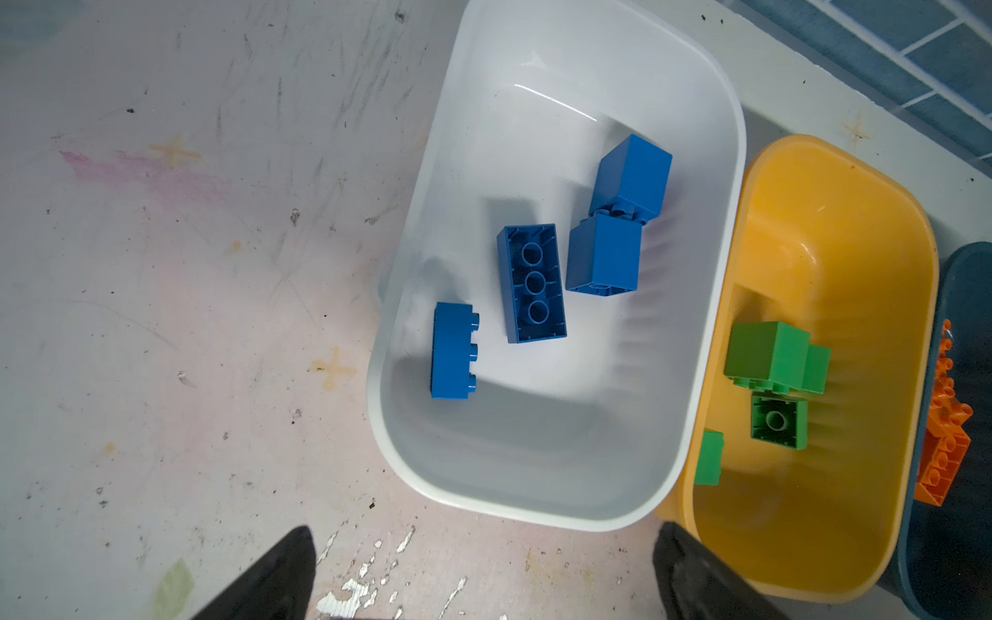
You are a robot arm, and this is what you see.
[request] To bring the green brick at pixel 711,450 to the blue brick at pixel 525,244, should the robot move it toward the left or the right side of the image?
[reply] Left
[request] Which lateral side of the fingertips, as seen in the photo, is the yellow tub at pixel 832,267 on?
[reply] Right
[request] Looking at this photo, which direction (right or left) should the gripper shift to avoid the white tub at pixel 563,446?
[reply] Left
[request] Image-space vertical direction of the green brick at pixel 711,450 relative to the yellow tub at pixel 832,267: up or down?
[reply] Down
